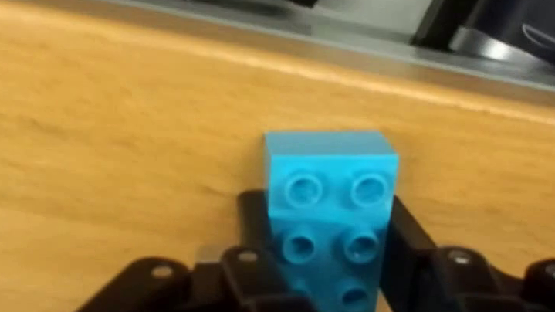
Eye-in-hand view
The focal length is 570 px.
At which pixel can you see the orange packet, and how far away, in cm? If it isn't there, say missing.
missing
What's the distance to the point at x=451, y=50 from the camera position? Report lengths in cm.
about 28.3 centimetres
Between the blue lego brick seen at x=331, y=216 and the point at x=296, y=208, how far is it? Report lengths in cm. If it isn't there, say missing.
about 1.1 centimetres
Between the point at x=437, y=291 and the point at x=170, y=182, which is nearer the lens?
the point at x=437, y=291
